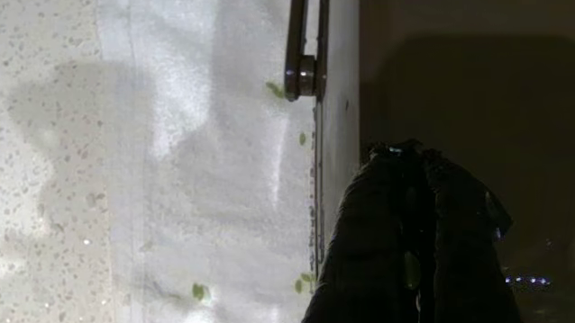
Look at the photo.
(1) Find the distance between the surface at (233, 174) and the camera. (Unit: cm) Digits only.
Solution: 36.4
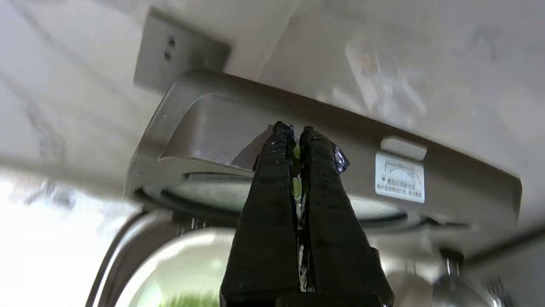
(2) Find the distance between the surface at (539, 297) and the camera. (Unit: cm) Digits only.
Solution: 60.1
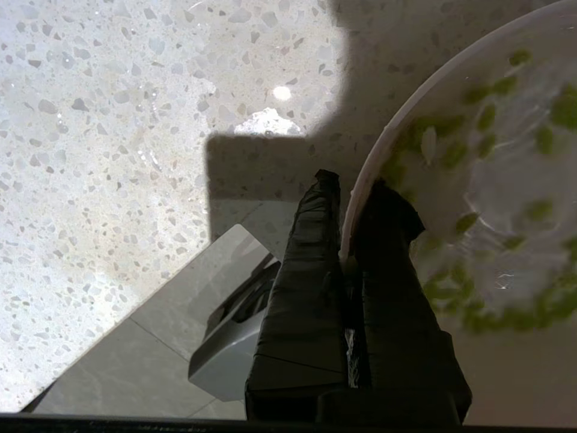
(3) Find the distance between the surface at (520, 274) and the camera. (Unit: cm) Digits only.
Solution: 14.3
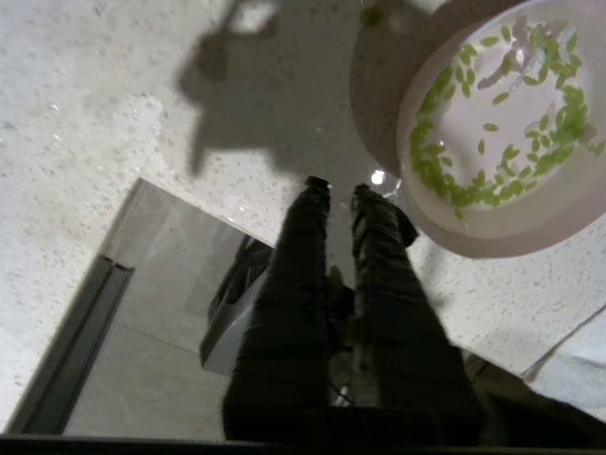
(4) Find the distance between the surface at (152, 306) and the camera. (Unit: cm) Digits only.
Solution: 128.6
